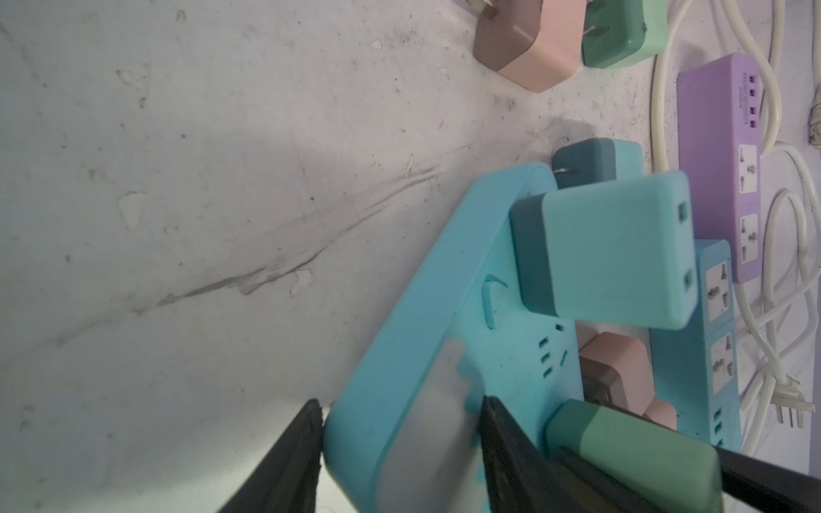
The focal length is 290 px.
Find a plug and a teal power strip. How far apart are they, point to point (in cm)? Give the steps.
Plug: pixel (528, 39), depth ≈ 12.7 cm
Teal power strip: pixel (694, 353), depth ≈ 20.0 cm
Gap across the image ≈ 21.2 cm
Depth gap = 20.0 - 12.7 = 7.3 cm
Total distance = √(gap across the image² + depth gap²) = √(21.2² + 7.3²) = 22.4 cm
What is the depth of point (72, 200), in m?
0.085
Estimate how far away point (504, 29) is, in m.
0.127
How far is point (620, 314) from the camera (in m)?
0.088
